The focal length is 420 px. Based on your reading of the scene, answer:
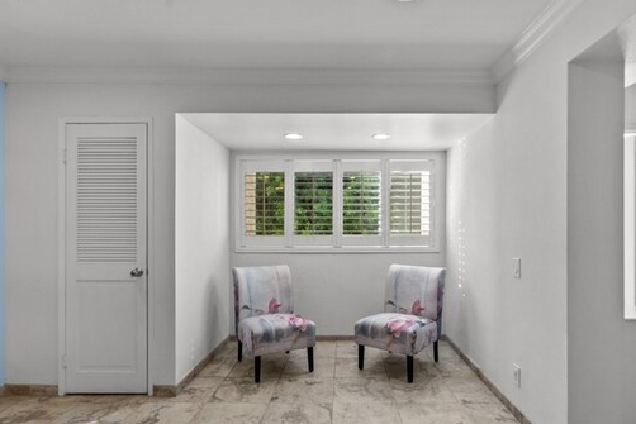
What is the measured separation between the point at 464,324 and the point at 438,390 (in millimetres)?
907

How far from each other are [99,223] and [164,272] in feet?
2.02

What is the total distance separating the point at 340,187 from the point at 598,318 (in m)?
3.00

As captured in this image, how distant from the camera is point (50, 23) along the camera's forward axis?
2.48 m

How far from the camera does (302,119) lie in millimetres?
3265

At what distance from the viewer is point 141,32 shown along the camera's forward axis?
2.54m

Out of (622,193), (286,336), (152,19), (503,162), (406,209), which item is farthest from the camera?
(406,209)

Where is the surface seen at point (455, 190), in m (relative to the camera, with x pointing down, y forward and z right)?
(-0.22, 4.17, 1.40)

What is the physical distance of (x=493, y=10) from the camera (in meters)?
2.17

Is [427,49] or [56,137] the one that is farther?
[56,137]

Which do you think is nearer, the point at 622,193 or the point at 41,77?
the point at 622,193

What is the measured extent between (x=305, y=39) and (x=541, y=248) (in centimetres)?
186

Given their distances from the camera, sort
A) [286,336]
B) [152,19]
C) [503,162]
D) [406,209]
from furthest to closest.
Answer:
[406,209] > [286,336] > [503,162] > [152,19]

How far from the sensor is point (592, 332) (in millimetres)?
2008

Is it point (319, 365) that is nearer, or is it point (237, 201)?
point (319, 365)

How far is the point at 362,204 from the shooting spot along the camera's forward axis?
4.64 m

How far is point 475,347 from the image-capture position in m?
3.49

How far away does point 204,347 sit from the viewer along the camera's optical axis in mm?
3808

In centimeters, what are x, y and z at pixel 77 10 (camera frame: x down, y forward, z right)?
(-107, 231, -127)

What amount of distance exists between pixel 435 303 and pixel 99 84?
3.29m

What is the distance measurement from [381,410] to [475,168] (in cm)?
209

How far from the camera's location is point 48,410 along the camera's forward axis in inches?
116

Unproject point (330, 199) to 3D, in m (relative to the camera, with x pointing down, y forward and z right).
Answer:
(-0.14, 4.67, 0.14)
